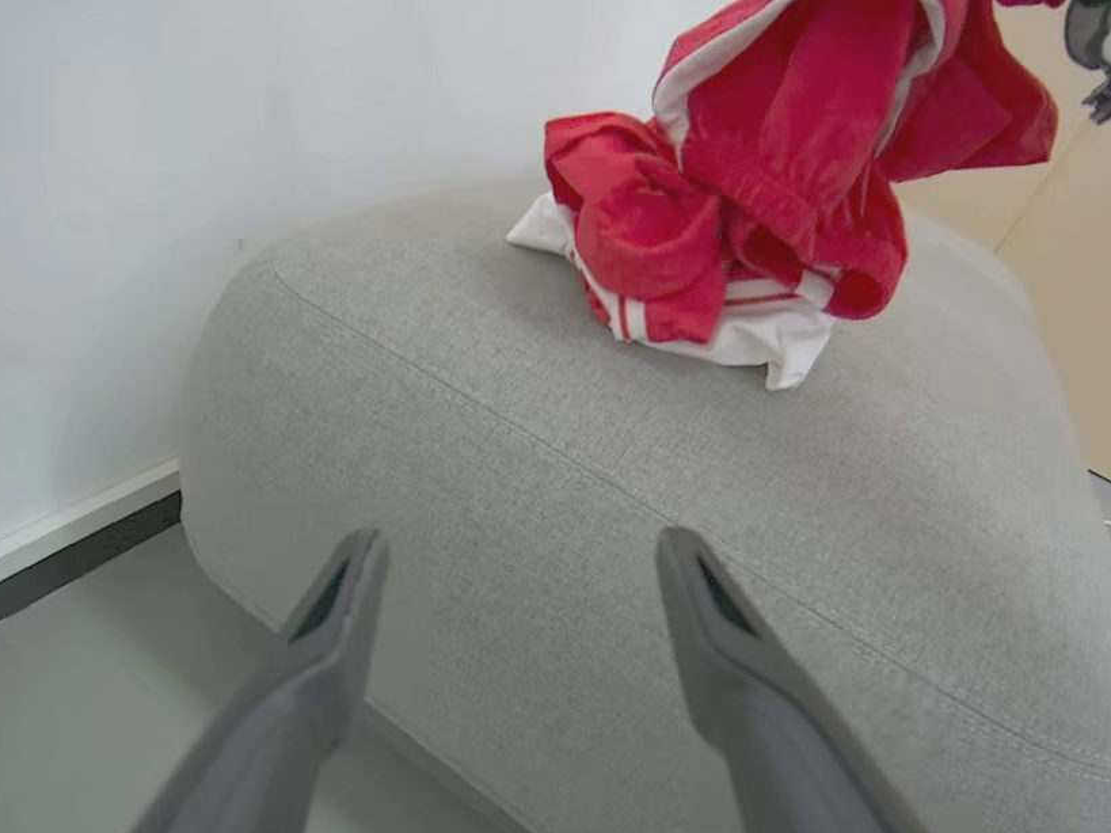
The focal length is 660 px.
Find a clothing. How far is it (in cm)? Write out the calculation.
Location: (749, 209)
Edges: (704, 21), (907, 251)
Size in pixels = √((907 - 704)² + (251 - 21)²) = 307 px
Actual size ≈ 13.5 cm
Distance from the camera = focal length × actual size / size in pixels = 660 × 13.5 / 307 = 29.0 cm
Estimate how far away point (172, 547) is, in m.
0.597
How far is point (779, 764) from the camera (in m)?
0.066
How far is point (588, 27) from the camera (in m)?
0.748
